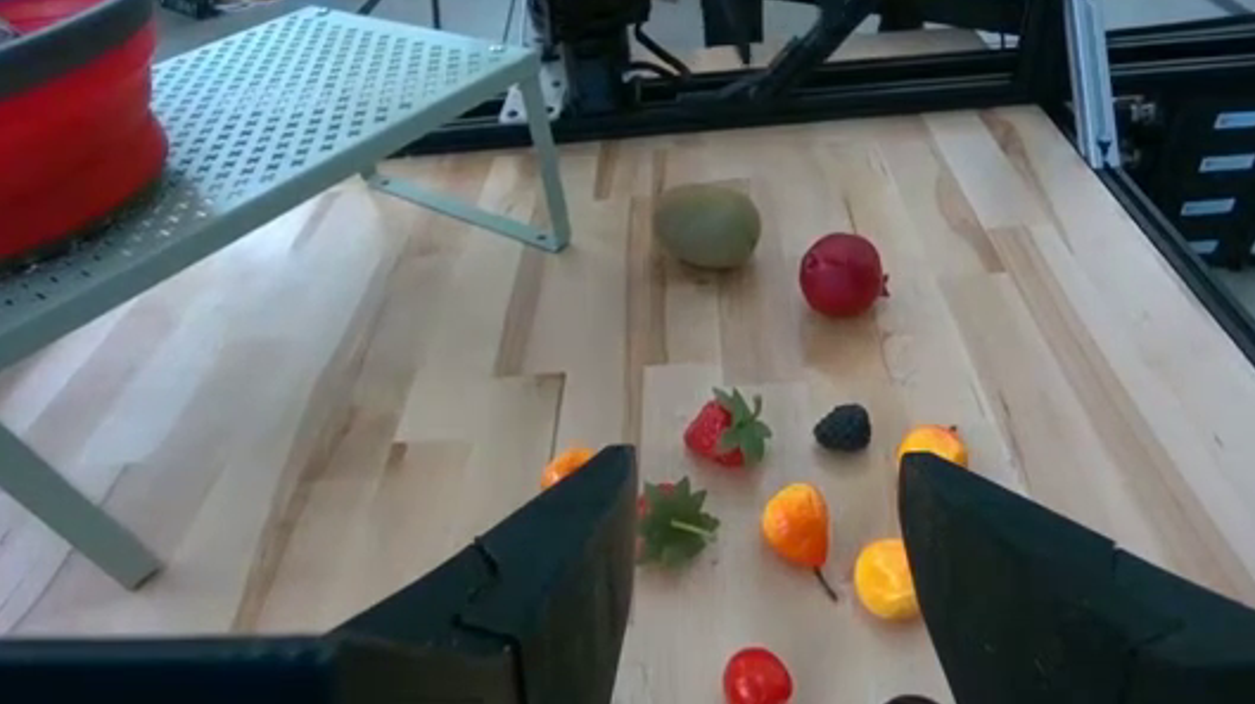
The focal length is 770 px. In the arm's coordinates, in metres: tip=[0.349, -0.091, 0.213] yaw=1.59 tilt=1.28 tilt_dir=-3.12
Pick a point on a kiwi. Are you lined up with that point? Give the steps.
Kiwi: at (708, 224)
Spot straight below the gripper: below the image
Offset right in the image ~ -0.009 m
Offset up in the image ~ 0.342 m
Image right, in the arm's axes = (cos(yaw), sin(yaw)) = (cos(1.59), sin(1.59)) = (-0.019, 1.000)
Image up, in the arm's axes = (-sin(yaw), cos(yaw)) = (-1.000, -0.019)
Move = offset right * image right + offset up * image up = -0.009 * (-0.019, 1.000) + 0.342 * (-1.000, -0.019) = (-0.342, -0.015) m
New position = tip + move = (0.349, -0.091) + (-0.342, -0.015) = (0.007, -0.106) m
Length of the move = sqrt((-0.342)**2 + (-0.015)**2) = 0.342 m
Lined up (within 0.02 m)? 0.342 >= 0.02, so no
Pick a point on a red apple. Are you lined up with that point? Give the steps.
Red apple: at (838, 273)
Spot straight below the gripper: below the image
Offset right in the image ~ 0.062 m
Offset up in the image ~ 0.287 m
Image right, in the arm's axes = (cos(yaw), sin(yaw)) = (cos(1.59), sin(1.59)) = (-0.019, 1.000)
Image up, in the arm's axes = (-sin(yaw), cos(yaw)) = (-1.000, -0.019)
Move = offset right * image right + offset up * image up = 0.062 * (-0.019, 1.000) + 0.287 * (-1.000, -0.019) = (-0.288, 0.057) m
New position = tip + move = (0.349, -0.091) + (-0.288, 0.057) = (0.061, -0.034) m
Length of the move = sqrt((-0.288)**2 + 0.057**2) = 0.294 m
Lined up (within 0.02 m)? 0.294 >= 0.02, so no
